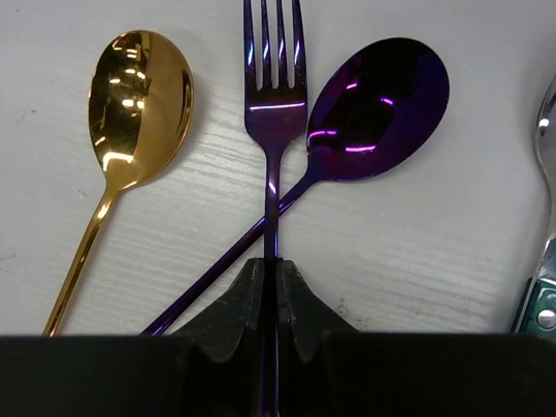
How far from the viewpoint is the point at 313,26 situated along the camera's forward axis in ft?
0.504

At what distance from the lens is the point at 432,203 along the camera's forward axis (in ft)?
0.491

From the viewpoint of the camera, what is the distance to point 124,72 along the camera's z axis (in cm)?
13.1

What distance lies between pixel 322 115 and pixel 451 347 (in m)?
0.118

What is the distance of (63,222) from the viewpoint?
0.152 metres

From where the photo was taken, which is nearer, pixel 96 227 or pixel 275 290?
pixel 275 290

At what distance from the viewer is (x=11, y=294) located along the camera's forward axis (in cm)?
15.1

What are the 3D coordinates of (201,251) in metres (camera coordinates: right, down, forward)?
(-0.028, 0.016, 0.150)

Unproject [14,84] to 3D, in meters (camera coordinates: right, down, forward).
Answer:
(-0.102, -0.048, 0.155)

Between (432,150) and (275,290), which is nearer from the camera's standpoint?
(275,290)

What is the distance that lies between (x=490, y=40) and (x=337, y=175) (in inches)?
3.06

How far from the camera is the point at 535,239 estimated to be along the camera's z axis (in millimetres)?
148

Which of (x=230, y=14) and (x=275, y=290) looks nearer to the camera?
(x=275, y=290)

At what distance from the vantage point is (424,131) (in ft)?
0.445

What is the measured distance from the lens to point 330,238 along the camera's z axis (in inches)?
5.89

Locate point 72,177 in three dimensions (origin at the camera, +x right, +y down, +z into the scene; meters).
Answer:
(-0.078, -0.012, 0.152)

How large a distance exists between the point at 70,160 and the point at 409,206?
0.128 meters

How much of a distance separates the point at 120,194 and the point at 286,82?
0.244ft

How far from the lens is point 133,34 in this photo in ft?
0.433

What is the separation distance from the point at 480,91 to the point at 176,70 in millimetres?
110
